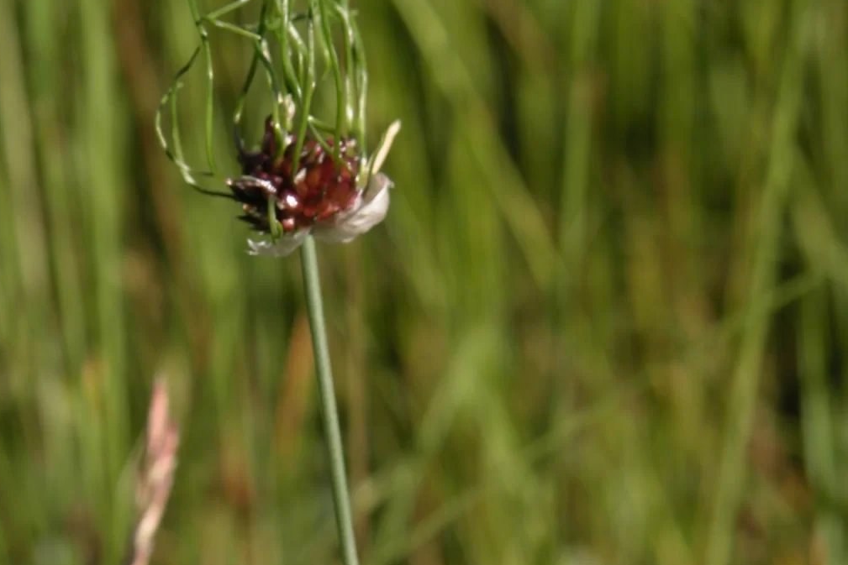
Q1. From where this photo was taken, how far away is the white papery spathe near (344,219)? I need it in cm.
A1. 28.4

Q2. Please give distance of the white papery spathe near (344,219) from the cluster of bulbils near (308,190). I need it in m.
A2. 0.006

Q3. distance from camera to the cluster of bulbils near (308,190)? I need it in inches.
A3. 11.2

